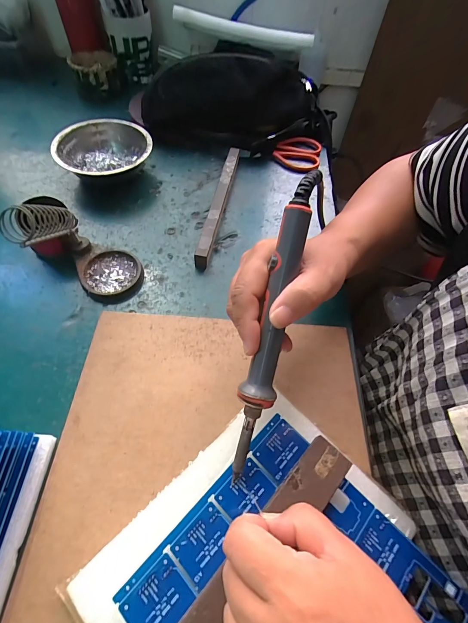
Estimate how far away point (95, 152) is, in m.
0.406
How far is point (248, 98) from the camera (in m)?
0.421
